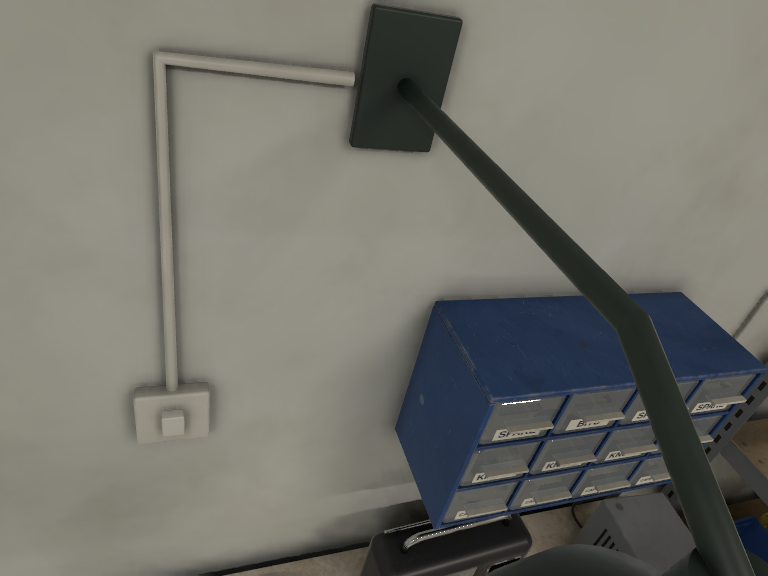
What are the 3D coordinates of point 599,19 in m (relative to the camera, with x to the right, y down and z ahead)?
(0.200, -0.249, 0.512)

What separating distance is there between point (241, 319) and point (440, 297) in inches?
9.30

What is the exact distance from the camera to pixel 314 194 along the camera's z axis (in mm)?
535

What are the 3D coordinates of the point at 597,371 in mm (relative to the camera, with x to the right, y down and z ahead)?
(239, 94, 619)

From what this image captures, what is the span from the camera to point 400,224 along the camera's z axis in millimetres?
588

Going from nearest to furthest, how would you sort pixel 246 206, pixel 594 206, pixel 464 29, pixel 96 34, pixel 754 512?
pixel 96 34
pixel 464 29
pixel 246 206
pixel 594 206
pixel 754 512

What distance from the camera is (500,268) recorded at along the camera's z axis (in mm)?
673

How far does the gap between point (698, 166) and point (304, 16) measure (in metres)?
0.50

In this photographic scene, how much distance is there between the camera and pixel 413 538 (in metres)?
0.80

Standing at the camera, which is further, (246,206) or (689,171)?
(689,171)

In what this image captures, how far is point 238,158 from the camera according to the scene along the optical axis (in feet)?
1.61

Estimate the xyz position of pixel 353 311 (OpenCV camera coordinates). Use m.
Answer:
(-0.036, 0.027, 0.644)

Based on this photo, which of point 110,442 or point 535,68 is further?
point 110,442

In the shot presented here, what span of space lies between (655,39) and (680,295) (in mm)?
395

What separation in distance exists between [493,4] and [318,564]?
86.3 centimetres

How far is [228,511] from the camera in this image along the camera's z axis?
815 millimetres

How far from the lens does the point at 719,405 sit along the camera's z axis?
2.220ft

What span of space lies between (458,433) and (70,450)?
0.45m

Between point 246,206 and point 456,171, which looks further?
point 456,171

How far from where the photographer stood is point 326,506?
2.907ft

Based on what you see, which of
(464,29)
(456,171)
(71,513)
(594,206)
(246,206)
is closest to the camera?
(464,29)

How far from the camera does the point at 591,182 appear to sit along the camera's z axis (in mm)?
631

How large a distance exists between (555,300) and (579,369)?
129 mm
